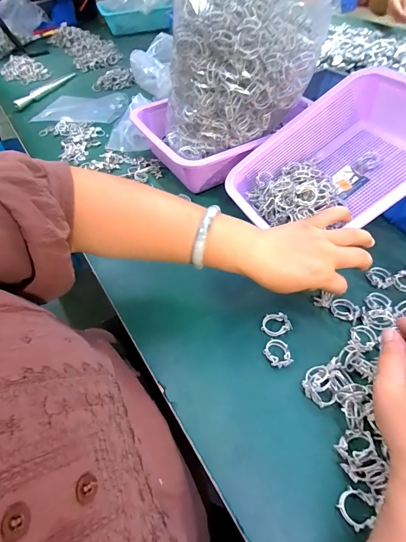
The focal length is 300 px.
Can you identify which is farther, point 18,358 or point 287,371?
point 287,371

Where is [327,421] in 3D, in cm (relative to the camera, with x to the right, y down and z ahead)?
(11.7, 14.2, 29.9)

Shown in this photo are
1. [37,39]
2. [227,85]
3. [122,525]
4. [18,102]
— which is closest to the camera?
[122,525]

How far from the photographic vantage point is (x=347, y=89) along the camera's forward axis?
0.43 meters

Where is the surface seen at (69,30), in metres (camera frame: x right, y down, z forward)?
(-0.437, -0.786, 0.941)

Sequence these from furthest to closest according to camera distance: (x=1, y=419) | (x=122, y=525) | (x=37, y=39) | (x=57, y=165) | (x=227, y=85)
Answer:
(x=37, y=39)
(x=227, y=85)
(x=57, y=165)
(x=122, y=525)
(x=1, y=419)

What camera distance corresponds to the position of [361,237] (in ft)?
1.01

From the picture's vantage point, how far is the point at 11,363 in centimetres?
17.6

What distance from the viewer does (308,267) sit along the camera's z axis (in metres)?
0.30

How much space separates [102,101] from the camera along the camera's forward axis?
0.69m

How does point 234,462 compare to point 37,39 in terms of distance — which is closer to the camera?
point 234,462

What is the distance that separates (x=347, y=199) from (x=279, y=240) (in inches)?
7.87

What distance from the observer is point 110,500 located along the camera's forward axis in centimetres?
17.7

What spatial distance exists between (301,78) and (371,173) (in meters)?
0.17

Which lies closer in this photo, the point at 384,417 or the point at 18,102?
the point at 384,417

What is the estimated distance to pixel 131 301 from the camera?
391mm

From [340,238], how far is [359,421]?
0.17 metres

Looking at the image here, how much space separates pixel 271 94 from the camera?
0.41m

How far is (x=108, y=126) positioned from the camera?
633 millimetres

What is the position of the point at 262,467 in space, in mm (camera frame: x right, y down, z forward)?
(52, 174, 280)

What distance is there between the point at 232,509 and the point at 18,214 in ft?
0.95

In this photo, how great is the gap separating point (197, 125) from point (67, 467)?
44.1 cm

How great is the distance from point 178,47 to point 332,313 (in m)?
0.39
